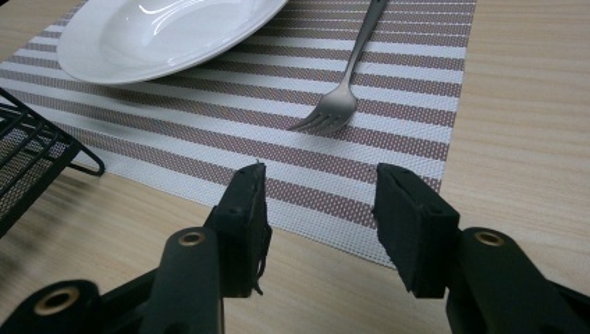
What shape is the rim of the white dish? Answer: The visible part of its rim is curved and looks round.
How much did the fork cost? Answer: I can't tell the fork's price from a photo.
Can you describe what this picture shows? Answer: A black two-fingered gripper reaches over a wooden-looking table with a striped placemat, a white dish, a metal fork and part of a black mesh object at the left.
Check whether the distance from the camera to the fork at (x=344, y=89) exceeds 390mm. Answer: Nope.
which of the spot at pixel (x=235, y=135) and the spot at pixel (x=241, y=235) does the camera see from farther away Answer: The spot at pixel (x=235, y=135) is further away.
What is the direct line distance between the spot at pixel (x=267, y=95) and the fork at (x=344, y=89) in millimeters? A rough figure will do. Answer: It's about 52mm.
